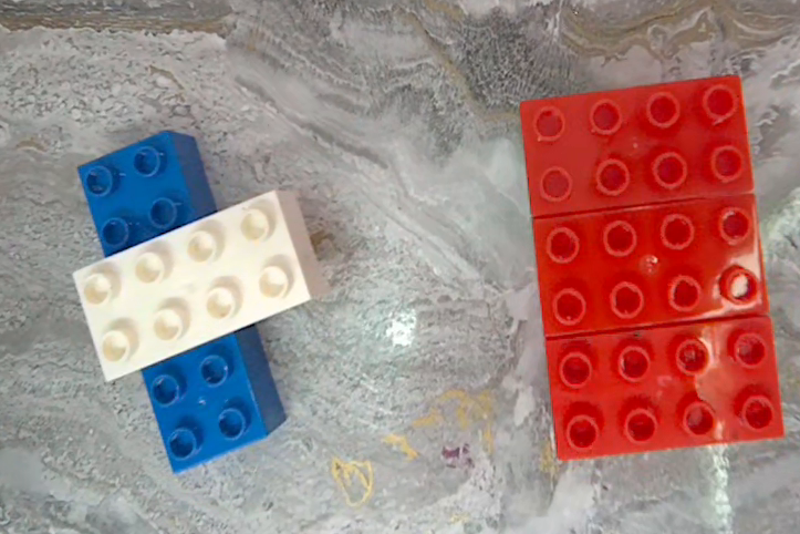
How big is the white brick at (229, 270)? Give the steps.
Real span ≈ 6.6 cm
Edge pixels: (89, 326), (308, 239)
Apparent span = √((308 − 89)² + (326 − 239)²) = 236 px
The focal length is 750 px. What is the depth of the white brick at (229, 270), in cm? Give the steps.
Distance from the camera = focal length × real span / apparent span = 750 × 6.6 / 236 = 21.0 cm
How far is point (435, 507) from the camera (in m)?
0.247
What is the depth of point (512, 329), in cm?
24.9
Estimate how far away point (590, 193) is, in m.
0.213
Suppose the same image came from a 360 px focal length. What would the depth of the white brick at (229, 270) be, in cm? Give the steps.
Distance from the camera = focal length × real span / apparent span = 360 × 6.6 / 236 = 10.1 cm
